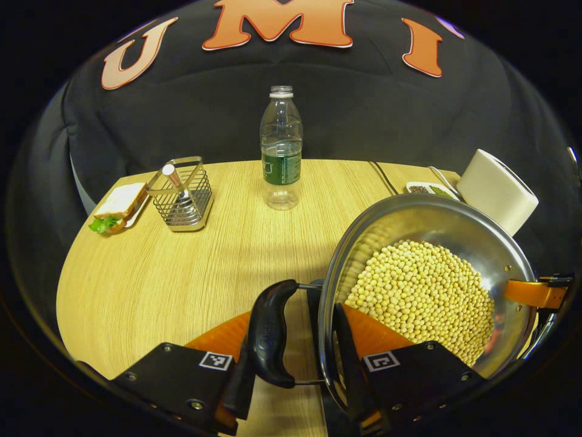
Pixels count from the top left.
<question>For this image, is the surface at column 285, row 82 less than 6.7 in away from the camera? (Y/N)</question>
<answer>N</answer>
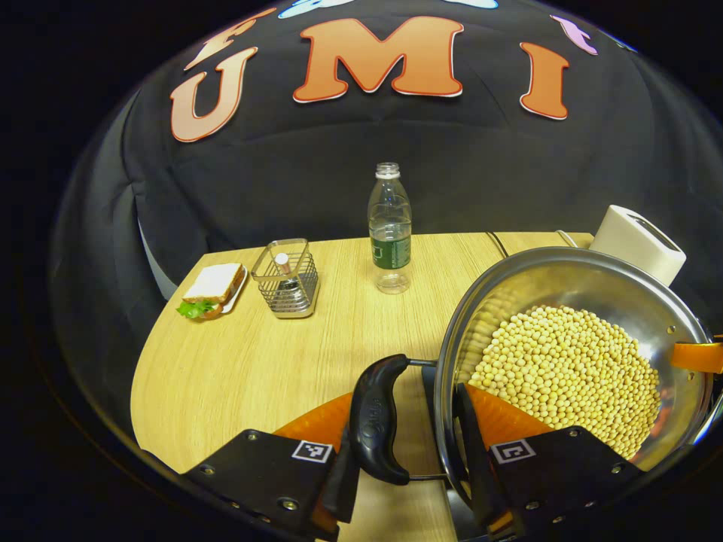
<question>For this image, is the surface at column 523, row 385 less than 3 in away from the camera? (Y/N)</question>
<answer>N</answer>
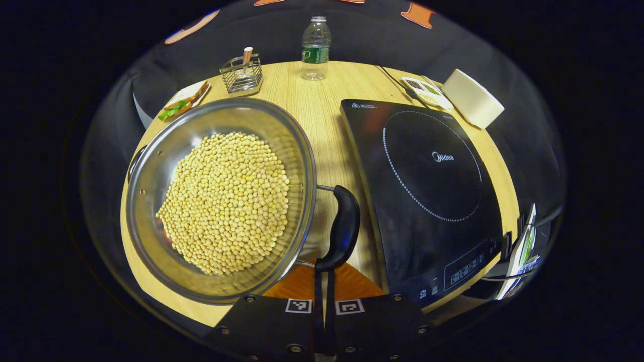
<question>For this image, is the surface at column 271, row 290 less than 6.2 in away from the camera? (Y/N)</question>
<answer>Y</answer>
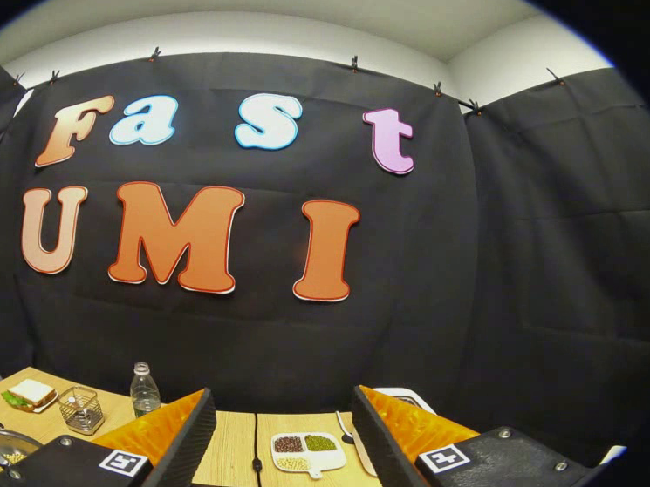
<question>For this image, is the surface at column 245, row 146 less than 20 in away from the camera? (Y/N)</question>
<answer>N</answer>
